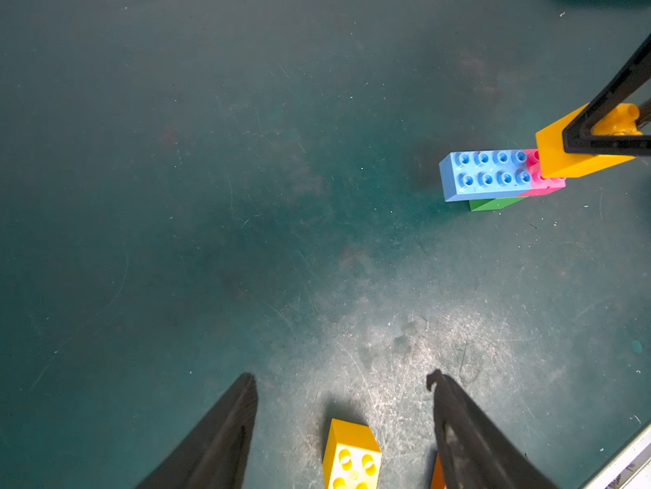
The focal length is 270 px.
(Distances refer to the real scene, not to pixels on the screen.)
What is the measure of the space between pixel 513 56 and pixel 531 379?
314 millimetres

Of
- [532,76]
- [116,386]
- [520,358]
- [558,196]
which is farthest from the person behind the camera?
[532,76]

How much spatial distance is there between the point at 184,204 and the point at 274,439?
0.619ft

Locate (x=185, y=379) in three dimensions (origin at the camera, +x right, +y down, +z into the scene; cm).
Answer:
(-10.5, 9.5, 21.6)

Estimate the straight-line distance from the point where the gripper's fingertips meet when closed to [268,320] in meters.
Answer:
0.141

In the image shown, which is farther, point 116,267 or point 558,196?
point 558,196

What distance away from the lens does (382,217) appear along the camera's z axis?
0.246 meters

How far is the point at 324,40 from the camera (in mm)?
273

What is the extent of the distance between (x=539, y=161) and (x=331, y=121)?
17.6 centimetres

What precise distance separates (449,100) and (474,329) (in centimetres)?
21.2

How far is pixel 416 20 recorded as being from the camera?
11.23 inches

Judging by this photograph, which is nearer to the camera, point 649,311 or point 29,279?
point 29,279

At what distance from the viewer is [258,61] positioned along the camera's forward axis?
0.264m

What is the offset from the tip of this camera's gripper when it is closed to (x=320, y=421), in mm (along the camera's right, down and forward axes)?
(-10, 81, 121)

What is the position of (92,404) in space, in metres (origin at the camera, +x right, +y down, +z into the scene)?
(-0.166, 0.107, 0.210)

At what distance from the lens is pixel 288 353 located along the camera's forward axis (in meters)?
0.224

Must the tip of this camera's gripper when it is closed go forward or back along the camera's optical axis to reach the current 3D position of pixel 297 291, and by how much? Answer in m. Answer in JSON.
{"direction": "forward", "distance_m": 0.135}

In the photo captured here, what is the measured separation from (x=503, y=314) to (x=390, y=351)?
11.1 cm

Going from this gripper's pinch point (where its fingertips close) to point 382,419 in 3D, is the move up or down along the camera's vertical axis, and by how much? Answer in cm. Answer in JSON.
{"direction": "down", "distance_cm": 8.3}

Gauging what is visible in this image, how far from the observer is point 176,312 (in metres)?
0.223

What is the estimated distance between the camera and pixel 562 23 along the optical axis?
0.982ft

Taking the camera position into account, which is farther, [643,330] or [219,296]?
[643,330]

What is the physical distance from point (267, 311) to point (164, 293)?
8.1 cm

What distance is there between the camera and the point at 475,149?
0.264 m

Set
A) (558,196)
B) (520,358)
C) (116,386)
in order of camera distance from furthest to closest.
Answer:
(558,196) > (520,358) > (116,386)

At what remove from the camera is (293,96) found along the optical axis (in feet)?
0.854

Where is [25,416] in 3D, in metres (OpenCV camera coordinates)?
(-0.208, 0.112, 0.207)
